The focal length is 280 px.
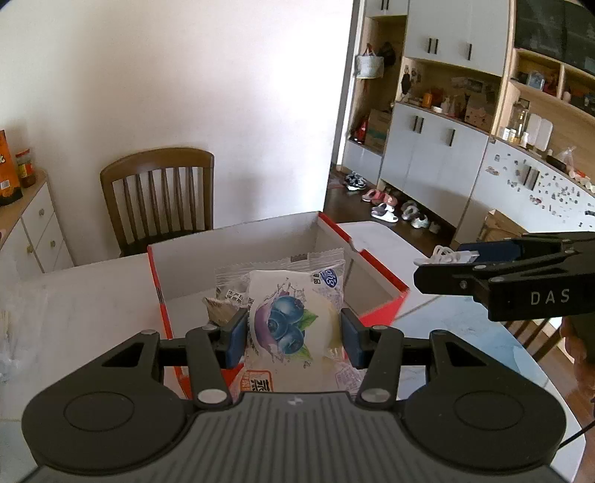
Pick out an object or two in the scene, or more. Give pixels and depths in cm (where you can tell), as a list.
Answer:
- blueberry snack packet (292, 327): 13.0 cm
- cable (444, 255)
- red box (376, 271): 36.5 cm

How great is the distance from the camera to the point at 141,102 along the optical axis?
801mm

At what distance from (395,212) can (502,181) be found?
1085 mm

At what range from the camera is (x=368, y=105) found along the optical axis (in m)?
2.664

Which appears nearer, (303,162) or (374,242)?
(374,242)

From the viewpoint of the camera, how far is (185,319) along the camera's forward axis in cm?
38.0

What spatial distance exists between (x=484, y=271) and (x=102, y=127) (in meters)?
1.129

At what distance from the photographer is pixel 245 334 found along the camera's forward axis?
0.127m

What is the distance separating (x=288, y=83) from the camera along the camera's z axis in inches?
40.03

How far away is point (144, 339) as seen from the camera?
83 mm

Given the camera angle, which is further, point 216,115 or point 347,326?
point 216,115

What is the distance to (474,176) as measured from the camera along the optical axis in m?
1.722

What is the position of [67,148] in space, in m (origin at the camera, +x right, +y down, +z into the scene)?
(-0.848, -0.374, 0.735)

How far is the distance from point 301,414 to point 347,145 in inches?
126.51

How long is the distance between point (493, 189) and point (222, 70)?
6.113 ft

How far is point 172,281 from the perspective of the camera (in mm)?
390

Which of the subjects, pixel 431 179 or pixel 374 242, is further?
pixel 431 179

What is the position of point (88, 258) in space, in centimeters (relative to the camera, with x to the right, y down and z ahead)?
(-92.6, 4.5, 100.7)
